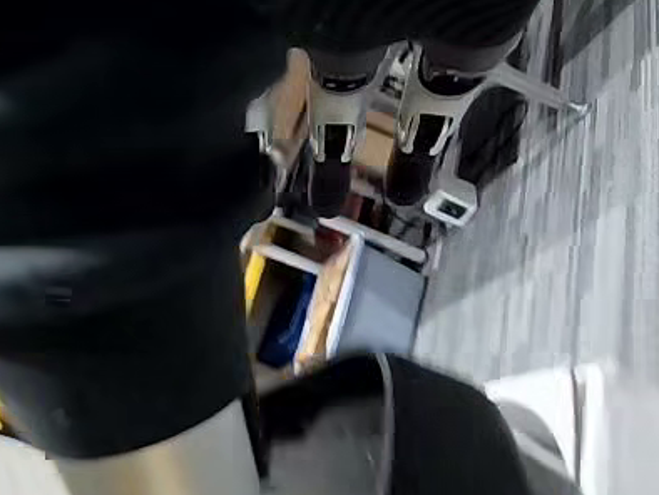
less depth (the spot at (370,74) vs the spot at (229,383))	the spot at (229,383)
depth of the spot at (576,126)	1227 millimeters
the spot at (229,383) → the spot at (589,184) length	1187 millimeters
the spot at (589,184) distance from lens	1109 millimeters
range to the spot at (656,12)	1105 millimeters
